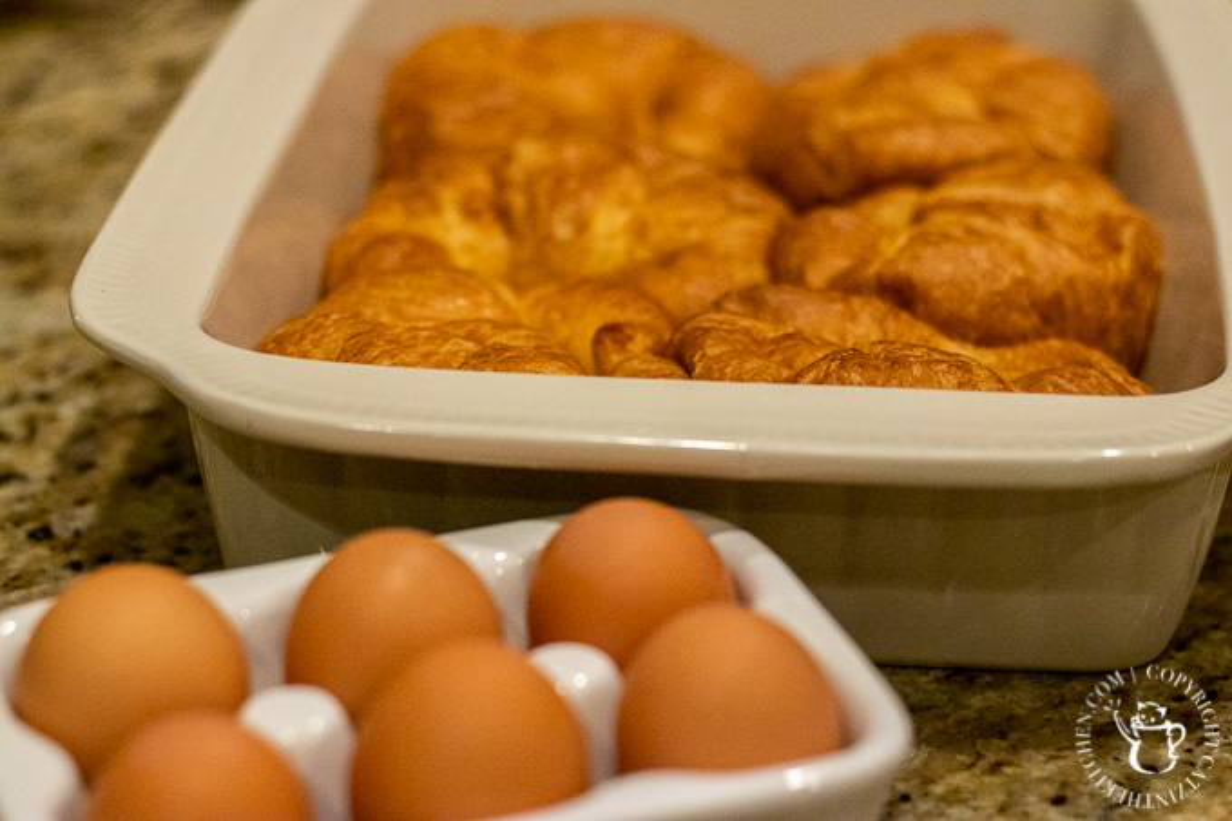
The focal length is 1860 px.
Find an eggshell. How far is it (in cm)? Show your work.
Position in the image: (125, 658)
Edges: (13, 702), (229, 622)
Size in pixels = sqrt((229 - 13)^2 + (702 - 622)^2) = 230 px
Actual size: about 4.4 cm
Depth = focal length * actual size / size in pixels = 1860 * 4.4 / 230 = 35.6 cm
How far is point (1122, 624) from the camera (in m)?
0.426
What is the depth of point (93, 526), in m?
0.505
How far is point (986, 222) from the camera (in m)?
0.514
